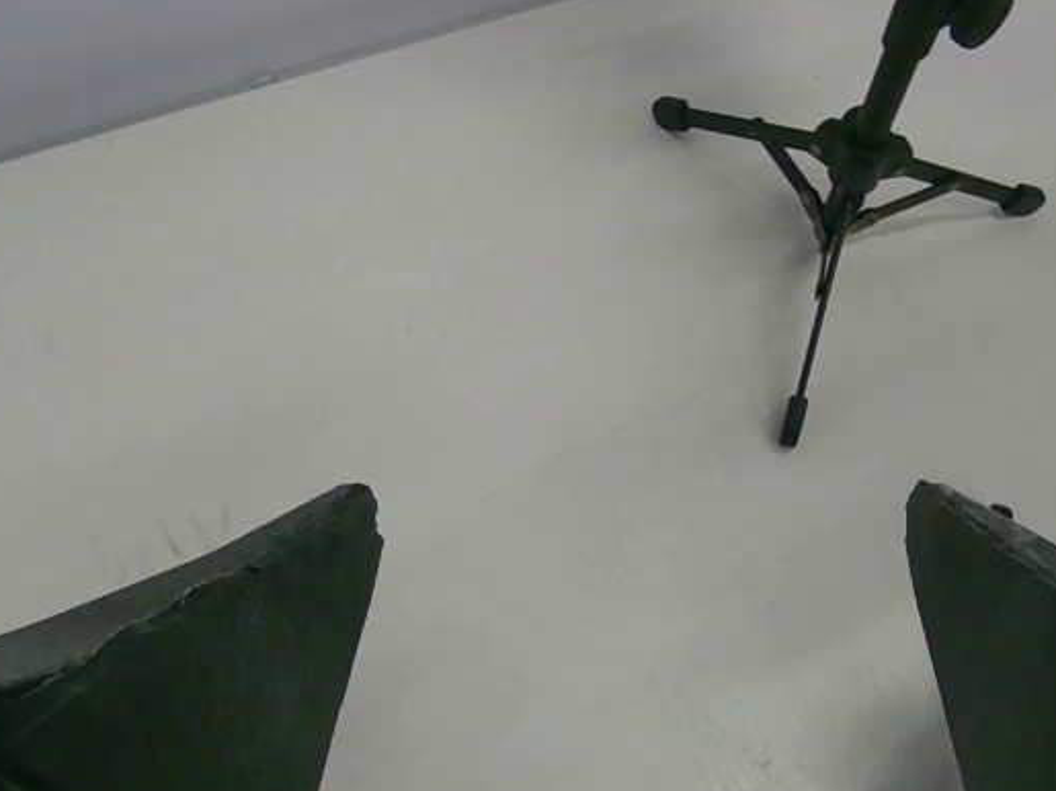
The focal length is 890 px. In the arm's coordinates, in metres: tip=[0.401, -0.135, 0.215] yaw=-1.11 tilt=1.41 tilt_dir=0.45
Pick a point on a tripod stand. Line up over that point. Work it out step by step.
Tripod stand: pixel (851, 142)
Where the gripper would land: (610, 725)
Offset right in the picture: about 0.088 m
Offset up in the picture: about 0.213 m
Picture right, in the arm's axes = (cos(yaw), sin(yaw)) = (cos(-1.11), sin(-1.11)) = (0.445, -0.896)
Picture up, in the arm's axes = (-sin(yaw), cos(yaw)) = (0.896, 0.445)
Move = offset right * picture right + offset up * picture up = 0.088 * (0.445, -0.896) + 0.213 * (0.896, 0.445) = (0.230, 0.016) m
Target = tip + move = (0.401, -0.135) + (0.230, 0.016) = (0.631, -0.119) m
Distance to move = sqrt(0.230^2 + 0.016^2) = 0.231 m
Already lined up (within 0.02 m)? 0.231 >= 0.02, so no
